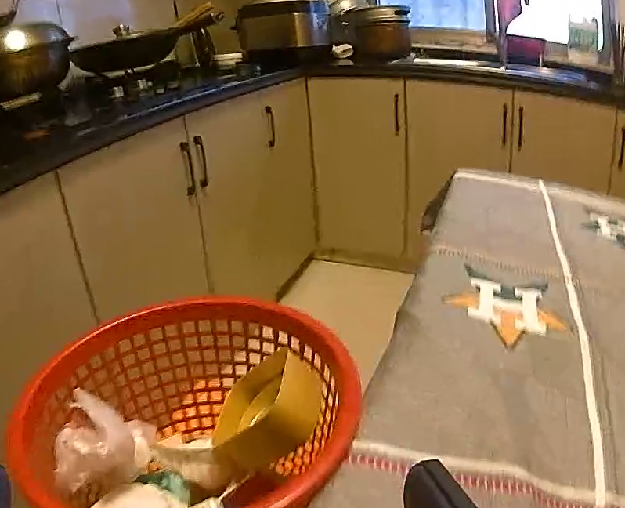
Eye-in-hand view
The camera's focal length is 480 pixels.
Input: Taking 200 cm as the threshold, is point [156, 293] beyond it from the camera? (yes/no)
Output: no
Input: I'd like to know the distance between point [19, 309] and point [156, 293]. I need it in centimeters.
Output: 36.9
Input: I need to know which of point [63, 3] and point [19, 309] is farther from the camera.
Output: point [63, 3]
